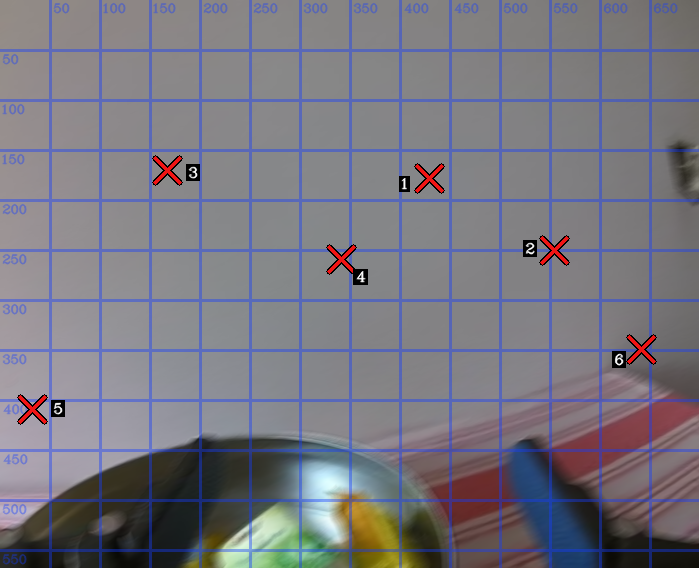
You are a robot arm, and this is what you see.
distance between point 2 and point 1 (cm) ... 14.9
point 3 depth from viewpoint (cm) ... 32.1
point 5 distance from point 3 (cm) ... 30.1
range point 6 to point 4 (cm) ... 39.8
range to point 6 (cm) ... 40.8
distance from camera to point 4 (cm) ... 34.7
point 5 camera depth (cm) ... 32.4
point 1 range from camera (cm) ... 34.8
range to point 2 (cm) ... 36.8
